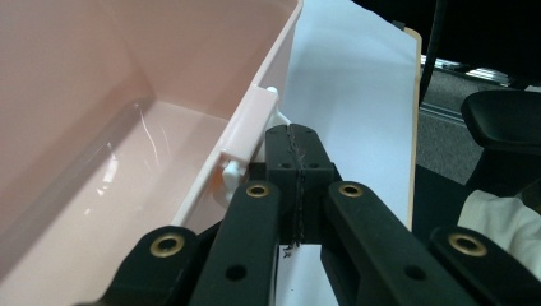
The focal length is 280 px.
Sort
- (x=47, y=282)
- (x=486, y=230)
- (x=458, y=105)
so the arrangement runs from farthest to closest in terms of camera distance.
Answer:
(x=458, y=105) → (x=486, y=230) → (x=47, y=282)

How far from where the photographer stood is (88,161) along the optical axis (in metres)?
0.222

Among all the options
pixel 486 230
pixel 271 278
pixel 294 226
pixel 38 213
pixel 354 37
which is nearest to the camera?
pixel 271 278

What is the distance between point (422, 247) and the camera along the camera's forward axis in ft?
0.183

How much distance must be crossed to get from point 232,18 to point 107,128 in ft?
0.488

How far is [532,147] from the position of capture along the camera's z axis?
315 mm

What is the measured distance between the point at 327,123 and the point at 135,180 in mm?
178

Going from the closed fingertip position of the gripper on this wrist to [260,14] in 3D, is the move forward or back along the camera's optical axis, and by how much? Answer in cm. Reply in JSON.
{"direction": "forward", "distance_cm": 6.8}

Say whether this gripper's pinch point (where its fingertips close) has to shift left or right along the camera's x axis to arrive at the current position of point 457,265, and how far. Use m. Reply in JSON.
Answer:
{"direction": "right", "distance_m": 0.032}

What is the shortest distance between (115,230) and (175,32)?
149 mm

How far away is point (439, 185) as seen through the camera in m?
0.361

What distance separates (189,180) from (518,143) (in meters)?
0.364

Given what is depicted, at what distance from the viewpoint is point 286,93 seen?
292 millimetres

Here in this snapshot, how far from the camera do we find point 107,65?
0.741 ft

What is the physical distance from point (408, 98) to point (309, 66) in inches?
4.59

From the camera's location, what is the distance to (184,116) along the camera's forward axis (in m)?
0.260

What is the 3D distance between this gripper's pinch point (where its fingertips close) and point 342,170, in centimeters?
14.4

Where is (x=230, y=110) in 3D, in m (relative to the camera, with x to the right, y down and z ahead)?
(-0.036, -0.038, 0.248)

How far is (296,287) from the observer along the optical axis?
180 millimetres

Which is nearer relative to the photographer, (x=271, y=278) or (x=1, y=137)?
(x=271, y=278)

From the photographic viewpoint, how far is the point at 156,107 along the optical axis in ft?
0.868

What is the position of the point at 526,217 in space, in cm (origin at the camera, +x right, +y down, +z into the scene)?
(29.0, 7.3, 31.2)

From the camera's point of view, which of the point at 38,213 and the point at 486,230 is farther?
the point at 486,230

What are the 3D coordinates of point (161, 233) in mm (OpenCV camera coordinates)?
(-25, 18, 63)

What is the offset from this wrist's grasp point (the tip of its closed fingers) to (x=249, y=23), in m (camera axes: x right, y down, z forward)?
(-0.019, -0.081, 0.075)

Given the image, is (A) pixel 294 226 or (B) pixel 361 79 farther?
(B) pixel 361 79
